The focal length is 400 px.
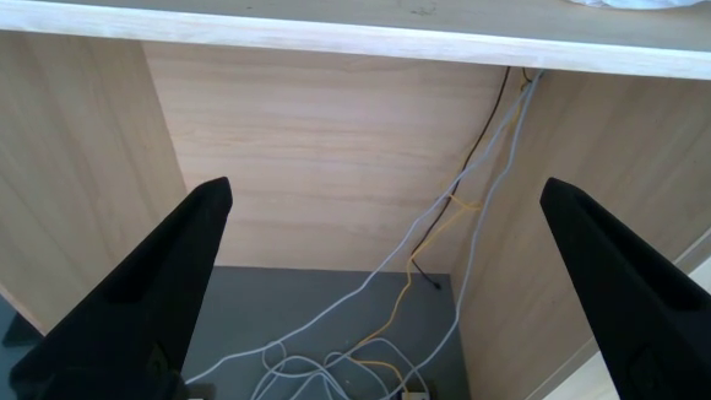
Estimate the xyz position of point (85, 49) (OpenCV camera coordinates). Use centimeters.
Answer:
(-38.3, -21.3, 58.9)

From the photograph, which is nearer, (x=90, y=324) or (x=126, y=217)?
(x=90, y=324)

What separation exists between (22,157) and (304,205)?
595 millimetres

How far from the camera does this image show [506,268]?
33.54 inches

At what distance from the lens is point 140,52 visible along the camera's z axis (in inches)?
28.54

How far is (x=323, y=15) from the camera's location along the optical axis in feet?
0.857

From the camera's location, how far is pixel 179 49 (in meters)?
0.735

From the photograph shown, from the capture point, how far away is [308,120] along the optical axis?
843 mm

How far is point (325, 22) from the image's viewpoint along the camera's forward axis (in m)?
0.256

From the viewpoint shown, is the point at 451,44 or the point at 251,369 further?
the point at 251,369

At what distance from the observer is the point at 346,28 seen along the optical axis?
257mm

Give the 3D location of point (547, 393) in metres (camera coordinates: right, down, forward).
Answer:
(0.333, 0.335, 0.697)

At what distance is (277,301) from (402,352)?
14.39 inches

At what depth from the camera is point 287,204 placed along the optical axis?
40.01 inches

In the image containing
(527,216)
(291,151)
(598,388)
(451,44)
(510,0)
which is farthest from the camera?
(291,151)

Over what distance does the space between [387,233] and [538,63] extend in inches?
33.00

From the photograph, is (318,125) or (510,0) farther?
(318,125)

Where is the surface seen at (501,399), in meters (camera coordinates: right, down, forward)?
(0.314, 0.427, 0.861)

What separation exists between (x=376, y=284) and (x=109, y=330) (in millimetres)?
1122

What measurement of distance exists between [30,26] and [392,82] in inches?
23.56

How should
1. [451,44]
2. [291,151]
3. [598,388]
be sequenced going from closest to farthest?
[451,44], [598,388], [291,151]

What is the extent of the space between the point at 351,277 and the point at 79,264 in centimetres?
71.1

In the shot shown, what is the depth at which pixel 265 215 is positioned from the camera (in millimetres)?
1043
